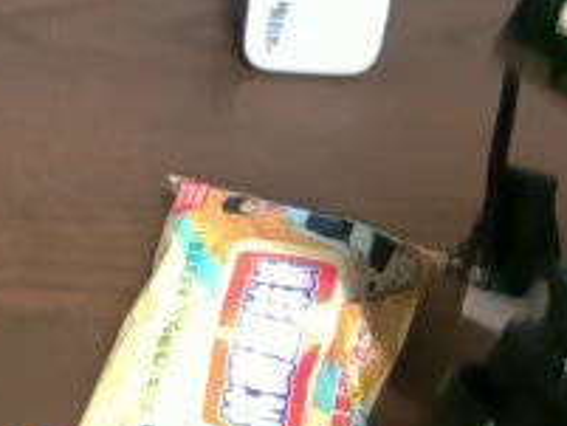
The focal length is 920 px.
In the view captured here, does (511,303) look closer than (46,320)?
Yes

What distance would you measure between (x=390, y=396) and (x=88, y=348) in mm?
131

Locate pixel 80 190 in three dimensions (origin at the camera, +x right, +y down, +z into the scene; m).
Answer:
(-0.102, -0.011, 0.459)

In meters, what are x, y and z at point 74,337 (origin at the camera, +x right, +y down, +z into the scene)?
(-0.090, 0.054, 0.387)

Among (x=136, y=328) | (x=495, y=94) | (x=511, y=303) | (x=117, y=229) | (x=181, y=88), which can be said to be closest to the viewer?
(x=511, y=303)

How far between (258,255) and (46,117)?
178 mm

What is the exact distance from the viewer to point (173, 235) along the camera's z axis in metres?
0.40

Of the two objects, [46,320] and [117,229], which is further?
[117,229]

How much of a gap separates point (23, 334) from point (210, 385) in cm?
8.9

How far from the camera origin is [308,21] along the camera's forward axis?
558mm

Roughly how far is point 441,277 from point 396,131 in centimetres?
12.4

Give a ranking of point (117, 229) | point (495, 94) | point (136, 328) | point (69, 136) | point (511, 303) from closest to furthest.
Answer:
point (511, 303)
point (136, 328)
point (117, 229)
point (69, 136)
point (495, 94)

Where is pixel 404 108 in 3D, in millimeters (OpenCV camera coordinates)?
(74, -63, 580)

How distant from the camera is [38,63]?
1.762 feet

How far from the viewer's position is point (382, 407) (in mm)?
389

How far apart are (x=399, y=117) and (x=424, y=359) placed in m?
0.20

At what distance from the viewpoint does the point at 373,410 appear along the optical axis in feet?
1.27

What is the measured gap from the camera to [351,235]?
40.3 centimetres

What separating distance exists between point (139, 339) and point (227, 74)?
0.24 m

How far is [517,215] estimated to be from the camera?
28.4 centimetres

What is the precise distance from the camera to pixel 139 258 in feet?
1.42

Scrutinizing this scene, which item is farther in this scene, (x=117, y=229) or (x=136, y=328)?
(x=117, y=229)

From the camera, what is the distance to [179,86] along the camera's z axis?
0.55 m
